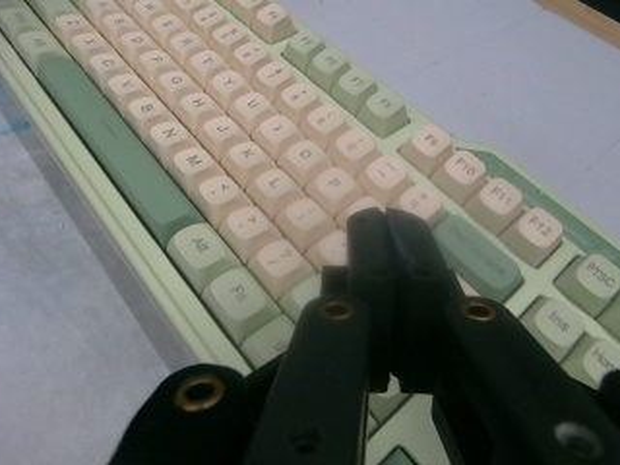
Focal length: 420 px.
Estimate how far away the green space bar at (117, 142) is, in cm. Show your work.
Actual size ≈ 1.7 cm
Opposite edges: (97, 158), (133, 131)
Size in the image = √((133 − 97)² + (158 − 131)²) = 45 px
Distance = focal length × actual size ÷ size in the image = 420 × 1.7 ÷ 45 = 15.9 cm
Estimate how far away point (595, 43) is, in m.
0.333
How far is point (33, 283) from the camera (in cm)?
16.0
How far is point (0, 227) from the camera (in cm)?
17.1
